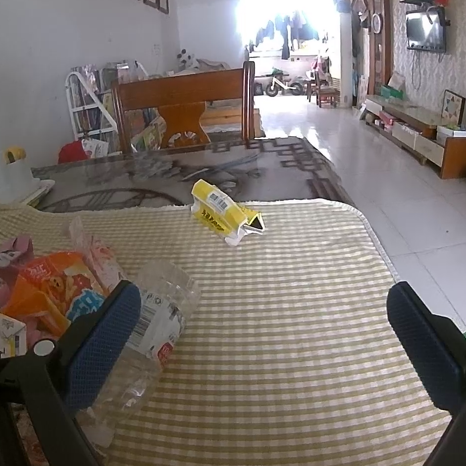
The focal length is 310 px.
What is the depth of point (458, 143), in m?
2.135
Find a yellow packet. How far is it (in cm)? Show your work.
Location: (214, 209)
Opposite edges: (215, 232), (233, 200)
Apparent size = sqrt((233 - 215)^2 + (232 - 200)^2) = 37 px
Actual size ≈ 5.0 cm
Distance = focal length * actual size / apparent size = 310 * 5.0 / 37 = 41.9 cm
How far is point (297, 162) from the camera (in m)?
0.634
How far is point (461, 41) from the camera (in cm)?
208.6
